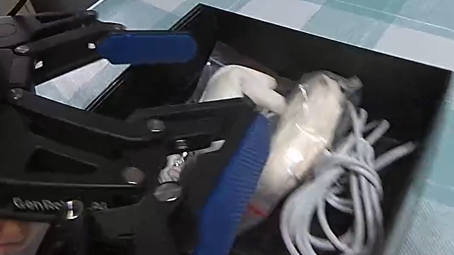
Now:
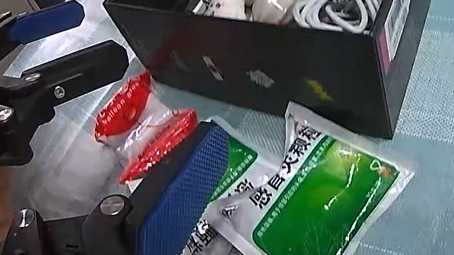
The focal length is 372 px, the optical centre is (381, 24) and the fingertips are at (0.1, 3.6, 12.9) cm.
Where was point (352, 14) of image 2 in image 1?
[346, 216]
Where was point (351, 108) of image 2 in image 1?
out of view
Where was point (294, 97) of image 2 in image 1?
out of view
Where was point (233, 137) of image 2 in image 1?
out of view
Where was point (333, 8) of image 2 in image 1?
[327, 208]
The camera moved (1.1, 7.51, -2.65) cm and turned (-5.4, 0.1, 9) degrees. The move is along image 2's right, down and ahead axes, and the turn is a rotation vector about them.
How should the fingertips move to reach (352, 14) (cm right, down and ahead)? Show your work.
Same point in image 1: (346, 216)
Lens distortion: too large to triangulate
Depth ~ 18.8 cm
Right of the camera = (x - centre x) * depth / focal length = (352 - 381) * 18.8 / 372 = -1.5 cm
Down from the camera = (y - centre y) * depth / focal length = (14 - 24) * 18.8 / 372 = -0.5 cm
From the fingertips = (right, down, depth) - fingertips = (-1.5, -0.5, 18.8) - (0.1, 3.6, 12.9) = (-1.6, -4.1, 5.9) cm
Would the fingertips close on that exact spot? no
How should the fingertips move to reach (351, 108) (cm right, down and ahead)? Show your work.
Same point in image 1: out of view, so can't triangulate
Depth ~ 17.0 cm
Right of the camera = (x - centre x) * depth / focal length = (351 - 381) * 17.0 / 372 = -1.4 cm
Down from the camera = (y - centre y) * depth / focal length = (108 - 24) * 17.0 / 372 = 3.8 cm
From the fingertips = (right, down, depth) - fingertips = (-1.4, 3.8, 17.0) - (0.1, 3.6, 12.9) = (-1.5, 0.2, 4.1) cm
Would the fingertips close on that exact spot? no
